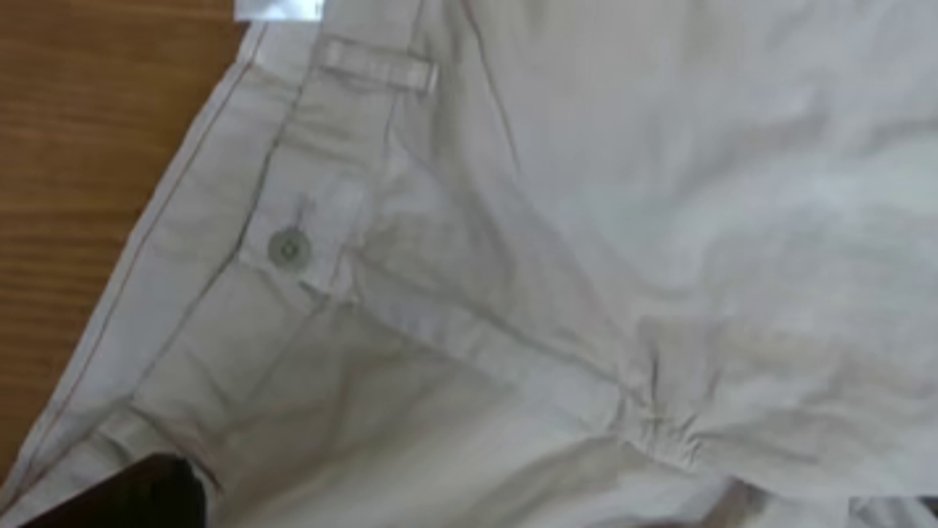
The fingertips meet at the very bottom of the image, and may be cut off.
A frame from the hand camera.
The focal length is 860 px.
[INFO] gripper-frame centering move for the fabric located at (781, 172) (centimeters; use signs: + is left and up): [-9.7, -9.4]
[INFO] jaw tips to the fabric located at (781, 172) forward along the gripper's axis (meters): 0.301
